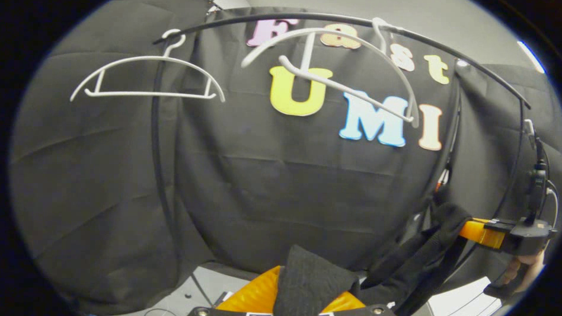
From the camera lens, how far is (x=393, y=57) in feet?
2.50

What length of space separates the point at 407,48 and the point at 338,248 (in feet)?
4.68

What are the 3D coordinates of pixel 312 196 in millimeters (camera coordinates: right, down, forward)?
(169, 233, 981)

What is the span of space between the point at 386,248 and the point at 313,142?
88.1 centimetres

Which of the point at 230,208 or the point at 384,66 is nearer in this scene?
the point at 384,66

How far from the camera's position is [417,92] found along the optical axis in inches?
29.25

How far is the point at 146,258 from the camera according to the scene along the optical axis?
27.98 inches

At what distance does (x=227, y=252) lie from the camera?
1.10 m

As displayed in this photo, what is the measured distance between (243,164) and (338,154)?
505 mm

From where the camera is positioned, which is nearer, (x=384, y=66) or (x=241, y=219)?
(x=384, y=66)

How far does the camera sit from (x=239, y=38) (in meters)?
0.95

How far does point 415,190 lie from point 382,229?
327mm

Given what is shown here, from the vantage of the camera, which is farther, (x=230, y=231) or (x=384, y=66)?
(x=230, y=231)

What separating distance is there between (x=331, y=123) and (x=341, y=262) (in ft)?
3.23

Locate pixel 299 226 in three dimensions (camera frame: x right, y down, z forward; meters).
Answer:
(0.101, 0.440, 1.008)

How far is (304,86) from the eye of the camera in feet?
3.06

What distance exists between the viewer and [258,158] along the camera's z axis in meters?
0.99

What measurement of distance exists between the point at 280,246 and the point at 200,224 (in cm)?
55.0

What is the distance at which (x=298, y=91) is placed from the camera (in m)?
0.94

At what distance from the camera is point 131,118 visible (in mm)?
655

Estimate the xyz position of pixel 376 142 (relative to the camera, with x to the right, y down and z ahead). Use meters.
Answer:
(0.474, -0.094, 0.854)
